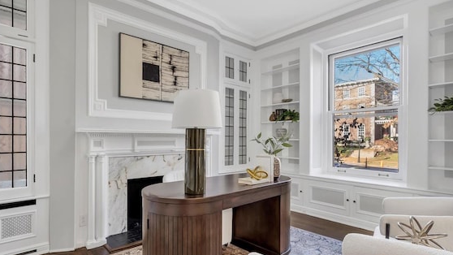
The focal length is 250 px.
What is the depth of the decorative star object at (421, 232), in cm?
166.2
